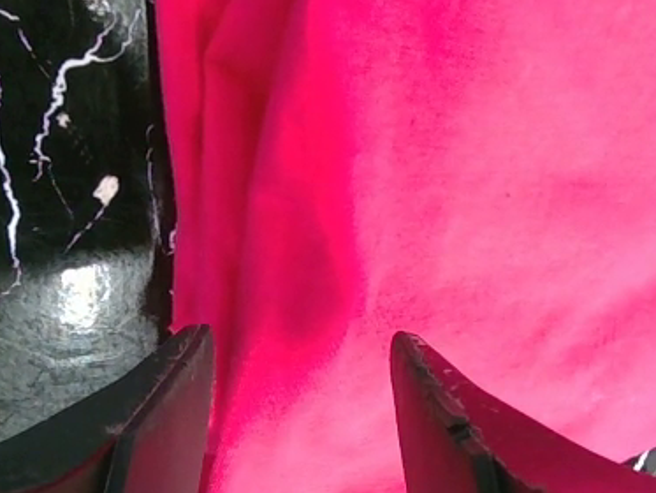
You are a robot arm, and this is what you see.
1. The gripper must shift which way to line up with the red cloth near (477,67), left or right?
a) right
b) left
a
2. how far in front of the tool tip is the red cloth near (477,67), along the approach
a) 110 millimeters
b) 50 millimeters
b
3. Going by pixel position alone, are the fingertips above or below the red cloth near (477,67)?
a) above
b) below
b
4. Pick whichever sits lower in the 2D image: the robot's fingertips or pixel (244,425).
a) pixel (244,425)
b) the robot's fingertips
a
